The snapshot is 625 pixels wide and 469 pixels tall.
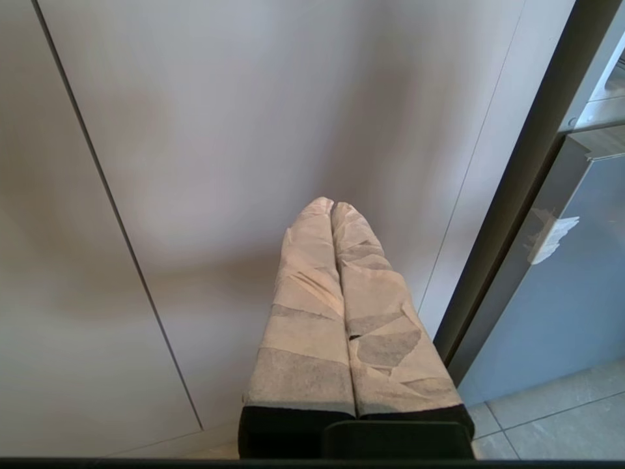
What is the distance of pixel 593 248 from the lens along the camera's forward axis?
0.686 meters

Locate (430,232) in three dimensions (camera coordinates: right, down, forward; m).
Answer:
(0.178, -0.004, 0.664)

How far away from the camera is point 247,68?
393 millimetres

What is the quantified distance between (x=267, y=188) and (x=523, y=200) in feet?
1.306

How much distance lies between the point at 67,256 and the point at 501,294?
66.2 cm

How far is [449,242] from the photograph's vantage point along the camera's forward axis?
0.700 m

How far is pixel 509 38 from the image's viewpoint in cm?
46.8

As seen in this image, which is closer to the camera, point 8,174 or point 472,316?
point 8,174

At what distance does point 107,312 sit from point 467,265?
62.3 cm

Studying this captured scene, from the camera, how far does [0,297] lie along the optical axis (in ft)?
1.556

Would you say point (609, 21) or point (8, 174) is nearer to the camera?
point (8, 174)

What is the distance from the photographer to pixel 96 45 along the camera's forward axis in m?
0.337

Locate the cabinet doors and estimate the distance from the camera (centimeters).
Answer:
(202, 129), 42.0 centimeters

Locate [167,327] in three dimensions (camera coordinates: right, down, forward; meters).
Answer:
(-0.214, 0.136, 0.613)

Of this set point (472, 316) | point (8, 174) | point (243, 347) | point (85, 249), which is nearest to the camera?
point (8, 174)

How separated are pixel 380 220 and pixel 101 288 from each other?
1.241ft

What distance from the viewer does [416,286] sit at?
0.761 m

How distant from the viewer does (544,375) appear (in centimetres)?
108.7
